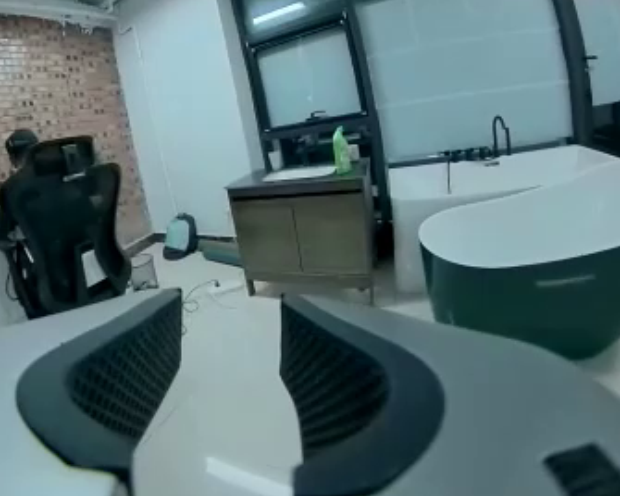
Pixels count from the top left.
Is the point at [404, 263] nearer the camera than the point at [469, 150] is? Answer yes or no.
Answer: yes
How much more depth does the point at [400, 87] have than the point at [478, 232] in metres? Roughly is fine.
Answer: 0.6 metres.
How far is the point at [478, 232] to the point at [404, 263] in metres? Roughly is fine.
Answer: Around 0.4 metres.
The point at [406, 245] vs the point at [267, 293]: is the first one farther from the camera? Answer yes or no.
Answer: no
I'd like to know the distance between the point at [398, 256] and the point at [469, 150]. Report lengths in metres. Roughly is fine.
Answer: Looks like 1.0 metres.
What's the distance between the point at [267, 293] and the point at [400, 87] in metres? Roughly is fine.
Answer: Roughly 1.7 metres.
